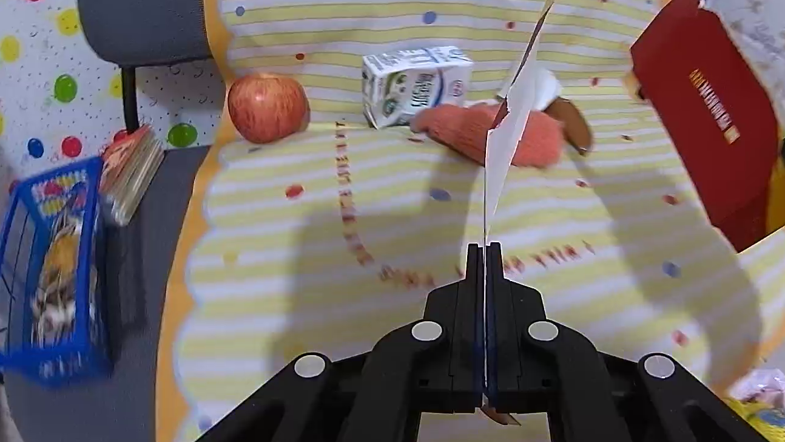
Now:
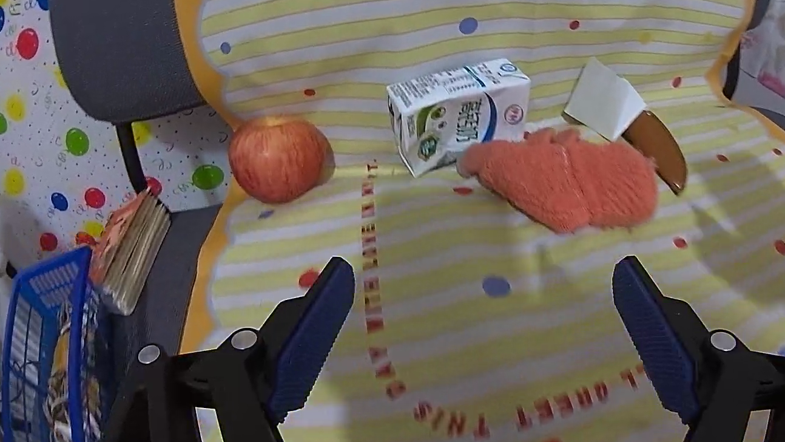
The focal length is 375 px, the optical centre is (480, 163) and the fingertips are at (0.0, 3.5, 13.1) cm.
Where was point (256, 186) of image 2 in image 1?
[252, 125]
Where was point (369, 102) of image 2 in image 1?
[347, 69]
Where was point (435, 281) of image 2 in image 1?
[395, 191]
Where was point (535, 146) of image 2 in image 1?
[473, 110]
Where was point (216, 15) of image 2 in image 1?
out of view
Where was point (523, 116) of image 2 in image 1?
[464, 92]
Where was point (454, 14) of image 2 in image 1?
[420, 8]
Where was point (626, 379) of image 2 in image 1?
[535, 259]
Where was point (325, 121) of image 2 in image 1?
[308, 82]
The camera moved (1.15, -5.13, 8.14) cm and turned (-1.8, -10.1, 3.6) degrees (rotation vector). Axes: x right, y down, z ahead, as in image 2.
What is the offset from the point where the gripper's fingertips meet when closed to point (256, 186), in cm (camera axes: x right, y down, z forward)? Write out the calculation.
In image 1: (252, 125)
Lens distortion: too large to triangulate
Estimated depth ~ 24.6 cm
Right of the camera ~ -16.9 cm
Down from the camera ~ 1.7 cm
From the fingertips = (right, down, depth) - fingertips = (-16.9, 1.7, 24.6) - (0.0, 3.5, 13.1) = (-16.9, -1.8, 11.5) cm
Would closing now pinch that exact spot? no
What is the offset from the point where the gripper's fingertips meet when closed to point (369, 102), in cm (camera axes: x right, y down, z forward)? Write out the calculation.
In image 1: (347, 69)
Lens distortion: too large to triangulate
Estimated depth ~ 29.1 cm
Right of the camera ~ -9.0 cm
Down from the camera ~ -4.9 cm
From the fingertips = (right, down, depth) - fingertips = (-9.0, -4.9, 29.1) - (0.0, 3.5, 13.1) = (-9.0, -8.4, 16.0) cm
Would closing now pinch that exact spot? no
